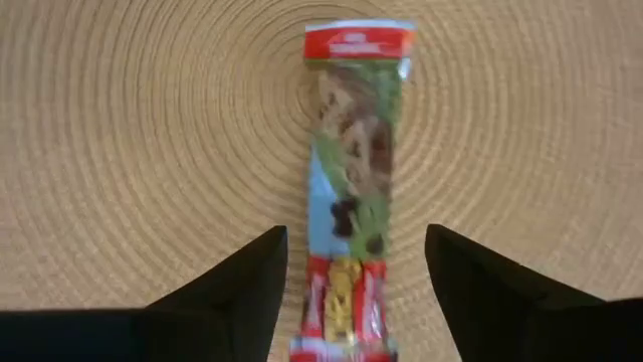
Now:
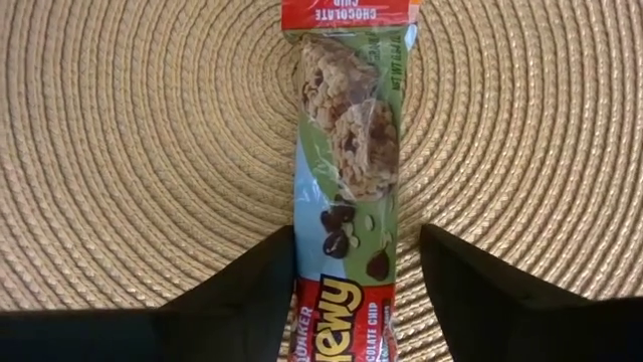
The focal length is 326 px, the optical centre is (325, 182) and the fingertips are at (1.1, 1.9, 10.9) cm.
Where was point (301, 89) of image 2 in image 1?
[318, 107]
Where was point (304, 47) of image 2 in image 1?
[322, 74]
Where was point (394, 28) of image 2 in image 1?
[391, 61]
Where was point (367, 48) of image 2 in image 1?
[370, 76]
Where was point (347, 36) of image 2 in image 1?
[355, 66]
